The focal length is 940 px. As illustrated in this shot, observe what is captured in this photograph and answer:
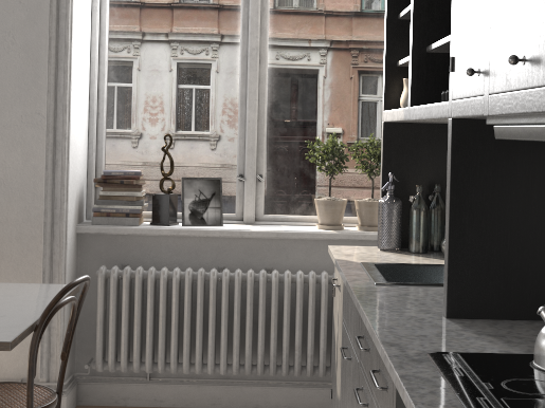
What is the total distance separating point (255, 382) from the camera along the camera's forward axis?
5050 millimetres

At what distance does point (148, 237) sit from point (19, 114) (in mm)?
925

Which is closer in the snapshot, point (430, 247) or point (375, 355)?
point (375, 355)

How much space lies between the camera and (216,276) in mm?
4837

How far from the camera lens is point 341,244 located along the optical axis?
16.4 feet

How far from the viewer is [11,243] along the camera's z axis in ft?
15.5

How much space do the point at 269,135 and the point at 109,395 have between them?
1.62 metres

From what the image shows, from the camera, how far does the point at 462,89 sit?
2.54 meters

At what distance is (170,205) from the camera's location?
500cm

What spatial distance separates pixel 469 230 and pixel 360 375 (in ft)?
2.36

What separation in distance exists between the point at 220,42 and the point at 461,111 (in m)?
2.78

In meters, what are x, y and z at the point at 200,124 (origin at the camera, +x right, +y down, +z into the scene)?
(-0.40, -0.44, 5.17)

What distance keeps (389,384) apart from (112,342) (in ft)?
8.74

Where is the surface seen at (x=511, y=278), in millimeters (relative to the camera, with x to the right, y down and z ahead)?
(691, 214, 2728)

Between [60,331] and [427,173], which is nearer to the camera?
[427,173]

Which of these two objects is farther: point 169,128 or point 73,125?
point 169,128

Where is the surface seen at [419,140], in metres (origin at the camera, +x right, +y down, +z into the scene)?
(0.68, -0.29, 4.29)

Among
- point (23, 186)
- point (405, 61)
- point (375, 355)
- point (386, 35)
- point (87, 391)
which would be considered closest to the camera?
point (375, 355)

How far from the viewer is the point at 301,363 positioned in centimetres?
487

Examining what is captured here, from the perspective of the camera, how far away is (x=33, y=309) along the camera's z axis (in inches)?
141

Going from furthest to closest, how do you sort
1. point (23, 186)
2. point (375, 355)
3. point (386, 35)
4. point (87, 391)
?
point (87, 391), point (23, 186), point (386, 35), point (375, 355)

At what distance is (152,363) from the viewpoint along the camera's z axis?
4887 millimetres

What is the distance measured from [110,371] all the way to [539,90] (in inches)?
138
